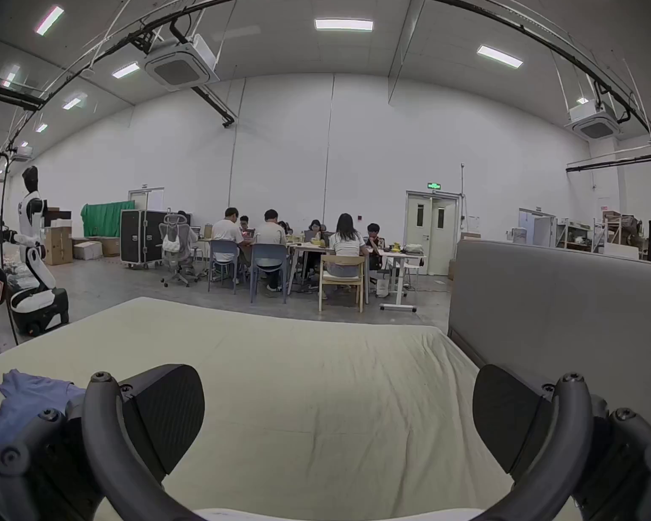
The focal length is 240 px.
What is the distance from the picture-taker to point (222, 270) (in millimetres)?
4021

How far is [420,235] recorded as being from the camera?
6.191 m

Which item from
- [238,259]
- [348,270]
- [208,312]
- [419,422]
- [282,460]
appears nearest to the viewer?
[282,460]

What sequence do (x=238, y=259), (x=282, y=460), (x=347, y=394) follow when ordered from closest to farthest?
(x=282, y=460), (x=347, y=394), (x=238, y=259)

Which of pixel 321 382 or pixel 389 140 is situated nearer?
pixel 321 382

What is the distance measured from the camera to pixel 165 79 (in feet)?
8.391

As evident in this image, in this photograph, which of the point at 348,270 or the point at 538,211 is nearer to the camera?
the point at 348,270

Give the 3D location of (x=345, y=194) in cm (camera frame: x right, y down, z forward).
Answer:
(49.5, -168.7, 605.9)

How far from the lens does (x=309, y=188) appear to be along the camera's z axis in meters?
6.092

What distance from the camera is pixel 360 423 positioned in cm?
56.8

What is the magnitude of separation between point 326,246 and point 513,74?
21.922 feet

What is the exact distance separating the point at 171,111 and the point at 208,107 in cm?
155.5

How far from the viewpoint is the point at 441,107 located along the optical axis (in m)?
5.483

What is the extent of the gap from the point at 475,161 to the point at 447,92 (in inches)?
88.94

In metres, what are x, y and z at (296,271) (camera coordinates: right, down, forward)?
(-0.567, 0.221, 4.718)

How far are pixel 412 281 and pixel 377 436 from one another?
5389 mm

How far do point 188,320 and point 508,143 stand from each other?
8.589 m

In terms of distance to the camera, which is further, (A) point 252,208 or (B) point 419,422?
(A) point 252,208

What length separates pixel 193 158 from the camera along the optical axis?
6.177 m

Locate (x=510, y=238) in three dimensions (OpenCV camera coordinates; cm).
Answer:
(556.9, -63.3, 587.2)

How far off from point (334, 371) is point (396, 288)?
11.755 feet

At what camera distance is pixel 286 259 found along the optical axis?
10.836ft

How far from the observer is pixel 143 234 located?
14.378ft
